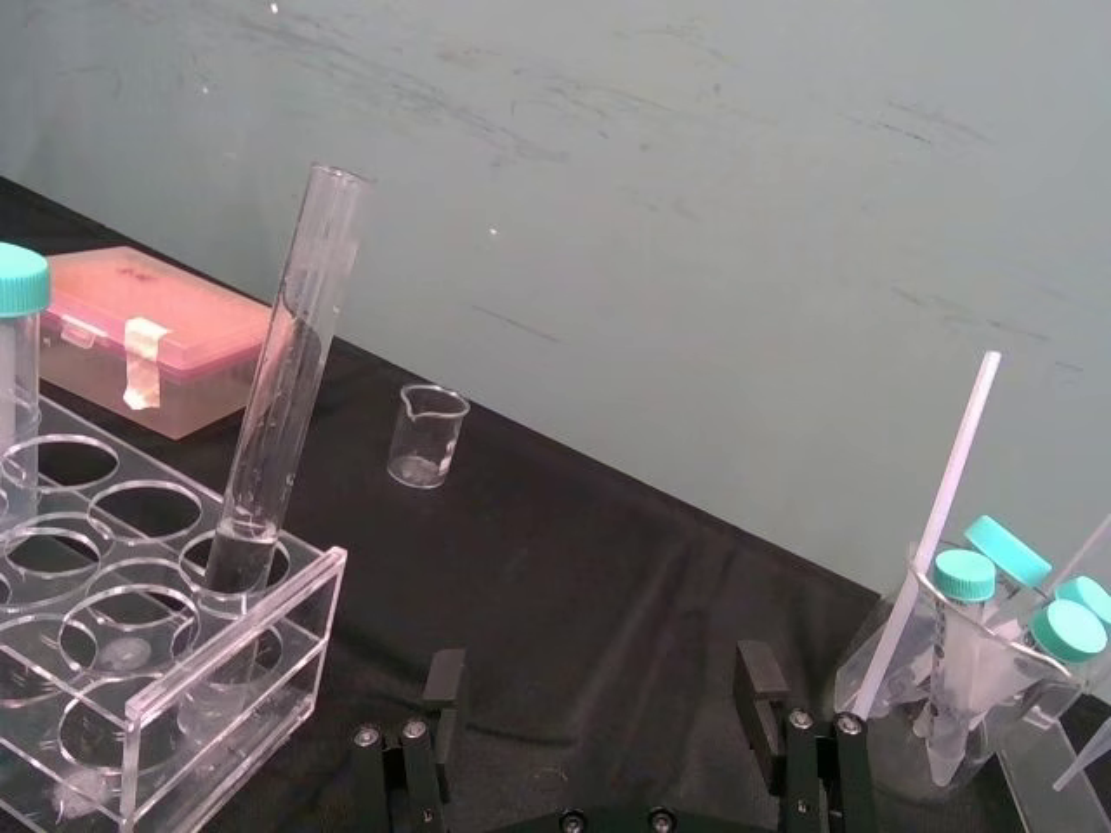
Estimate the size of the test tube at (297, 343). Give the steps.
True size ~ 13.0 cm
Edges: (229, 593), (345, 171)
Apparent size = sqrt((345 - 229)**2 + (593 - 171)**2) = 438 px
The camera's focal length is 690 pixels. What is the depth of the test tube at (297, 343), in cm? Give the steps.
Depth = focal length * true size / apparent size = 690 * 13.0 / 438 = 20.5 cm
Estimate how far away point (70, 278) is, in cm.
35.7
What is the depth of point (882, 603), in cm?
32.0
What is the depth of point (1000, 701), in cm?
28.3
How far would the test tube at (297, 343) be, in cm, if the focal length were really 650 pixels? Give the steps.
Depth = focal length * true size / apparent size = 650 * 13.0 / 438 = 19.3 cm
